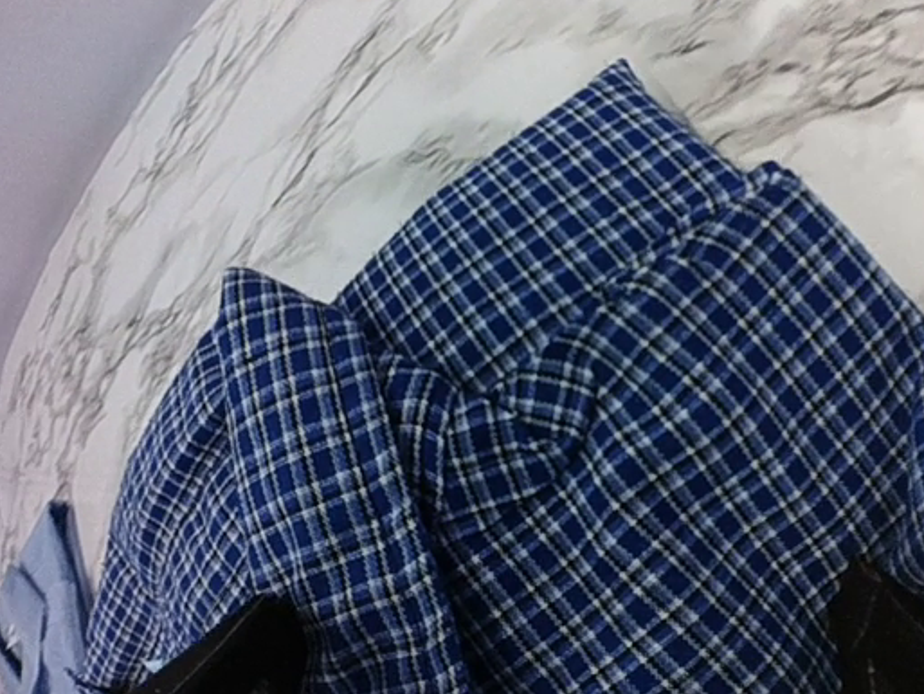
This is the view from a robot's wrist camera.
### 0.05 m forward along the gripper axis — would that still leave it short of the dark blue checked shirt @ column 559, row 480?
No

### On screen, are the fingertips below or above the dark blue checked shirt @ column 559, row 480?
Below

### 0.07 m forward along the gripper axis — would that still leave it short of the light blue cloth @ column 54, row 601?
Yes

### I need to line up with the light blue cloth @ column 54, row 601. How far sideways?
30.4 cm to the left

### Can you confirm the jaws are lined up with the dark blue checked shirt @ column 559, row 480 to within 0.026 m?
Yes

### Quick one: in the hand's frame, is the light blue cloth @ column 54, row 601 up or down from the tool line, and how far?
18.4 cm down

